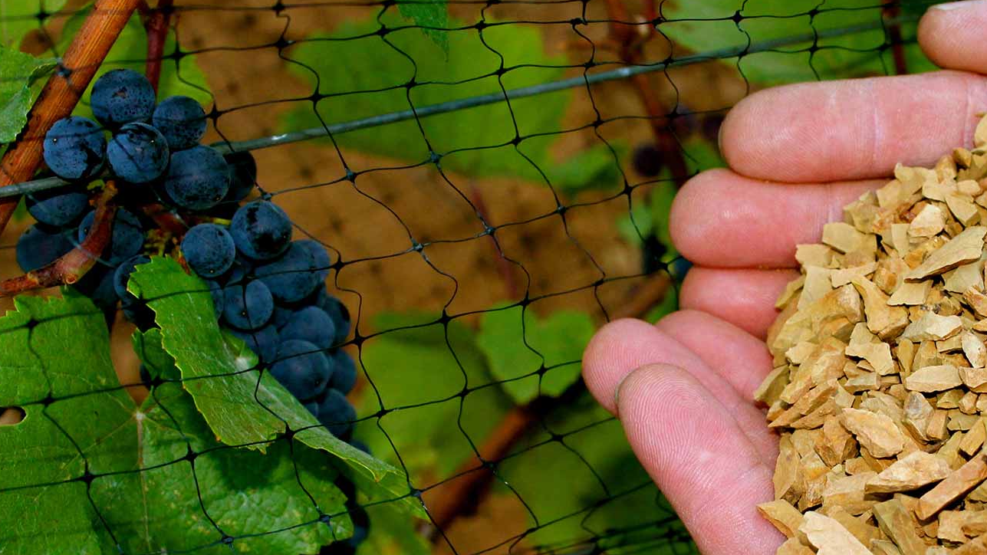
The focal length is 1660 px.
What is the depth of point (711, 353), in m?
0.44
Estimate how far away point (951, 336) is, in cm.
38.5
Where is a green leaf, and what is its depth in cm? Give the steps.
Pixel: (466, 70)
Edges: (290, 57), (578, 123)
Span in the image = sqrt((578 - 290)**2 + (123 - 57)**2) = 295 px
True span ~ 8.4 cm
Distance = focal length * true span / span in the image = 1660 * 8.4 / 295 = 47.3 cm
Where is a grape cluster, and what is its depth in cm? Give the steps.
Pixel: (210, 243)
Edges: (57, 123), (360, 446)
Span in the image = sqrt((360 - 57)**2 + (446 - 123)**2) = 443 px
True span ~ 9.7 cm
Distance = focal length * true span / span in the image = 1660 * 9.7 / 443 = 36.3 cm
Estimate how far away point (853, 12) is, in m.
0.48
